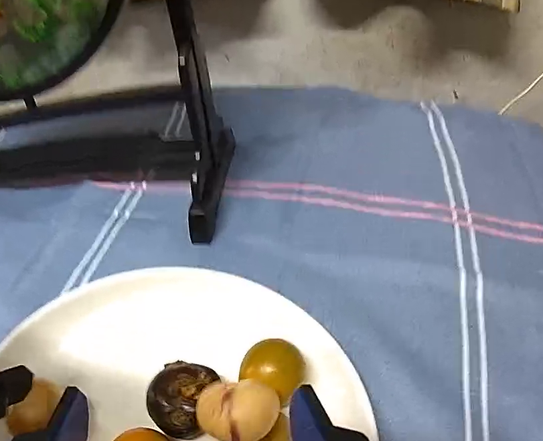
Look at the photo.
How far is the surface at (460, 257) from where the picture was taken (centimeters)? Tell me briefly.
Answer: From where the picture was taken, the surface at (460, 257) is about 28.9cm away.
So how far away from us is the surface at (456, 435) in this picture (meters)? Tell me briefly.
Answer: The distance from the camera to the surface at (456, 435) is 0.197m.
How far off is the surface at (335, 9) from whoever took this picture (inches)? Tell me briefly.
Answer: The depth of the surface at (335, 9) is 33.0in.
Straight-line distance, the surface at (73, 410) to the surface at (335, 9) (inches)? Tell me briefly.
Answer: The real-world distance between the surface at (73, 410) and the surface at (335, 9) is approximately 37.0in.
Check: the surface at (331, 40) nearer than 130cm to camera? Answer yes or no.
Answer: Yes.
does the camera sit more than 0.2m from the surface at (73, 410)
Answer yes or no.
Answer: No.
